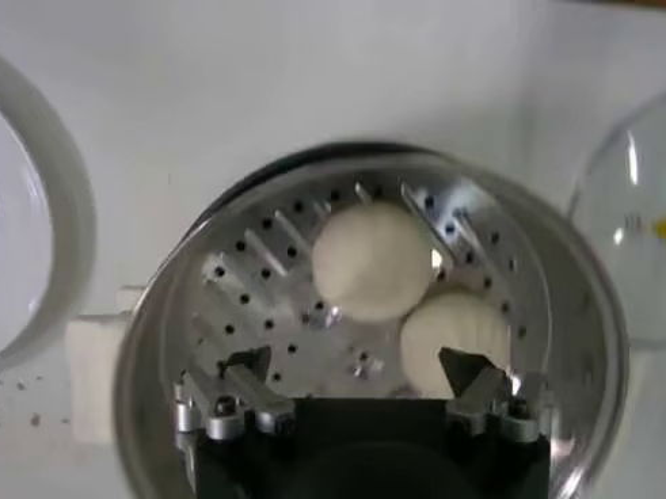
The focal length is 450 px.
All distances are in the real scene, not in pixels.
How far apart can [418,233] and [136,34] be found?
0.303 meters

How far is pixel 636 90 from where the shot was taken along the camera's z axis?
43.4 centimetres

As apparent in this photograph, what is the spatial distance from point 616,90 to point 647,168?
0.087 meters

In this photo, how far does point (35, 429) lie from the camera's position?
1.568 ft

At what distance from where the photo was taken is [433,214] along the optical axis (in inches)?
11.69

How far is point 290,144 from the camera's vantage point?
1.374 feet

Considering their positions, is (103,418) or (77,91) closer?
(103,418)

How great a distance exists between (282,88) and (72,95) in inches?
7.24

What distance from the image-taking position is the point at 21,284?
1.345 feet

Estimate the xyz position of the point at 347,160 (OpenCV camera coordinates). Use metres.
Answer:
(0.007, -0.043, 0.217)

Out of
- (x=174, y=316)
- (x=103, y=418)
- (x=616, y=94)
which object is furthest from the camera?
(x=616, y=94)

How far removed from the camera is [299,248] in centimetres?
29.6

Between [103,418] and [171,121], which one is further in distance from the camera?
[171,121]

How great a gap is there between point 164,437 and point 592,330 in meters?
0.282

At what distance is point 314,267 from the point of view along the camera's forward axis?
10.96 inches

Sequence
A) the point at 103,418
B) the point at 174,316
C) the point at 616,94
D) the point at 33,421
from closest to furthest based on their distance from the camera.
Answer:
the point at 103,418
the point at 174,316
the point at 616,94
the point at 33,421

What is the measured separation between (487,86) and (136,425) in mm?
402

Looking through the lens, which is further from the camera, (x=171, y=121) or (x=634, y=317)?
(x=634, y=317)

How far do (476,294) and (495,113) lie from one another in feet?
0.687

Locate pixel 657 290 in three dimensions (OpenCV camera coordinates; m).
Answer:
(0.358, 0.046, 0.483)

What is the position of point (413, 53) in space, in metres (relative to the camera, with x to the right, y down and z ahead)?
(0.074, -0.180, 0.407)

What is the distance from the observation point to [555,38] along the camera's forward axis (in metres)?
0.415

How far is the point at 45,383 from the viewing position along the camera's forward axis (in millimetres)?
464
